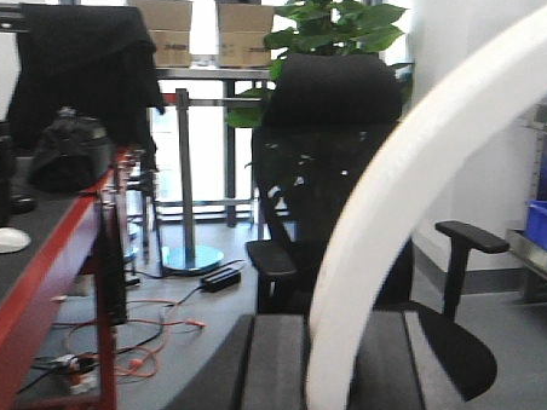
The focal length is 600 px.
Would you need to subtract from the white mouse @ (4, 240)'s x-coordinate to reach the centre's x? No
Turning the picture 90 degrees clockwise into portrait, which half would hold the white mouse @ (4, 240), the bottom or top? Top
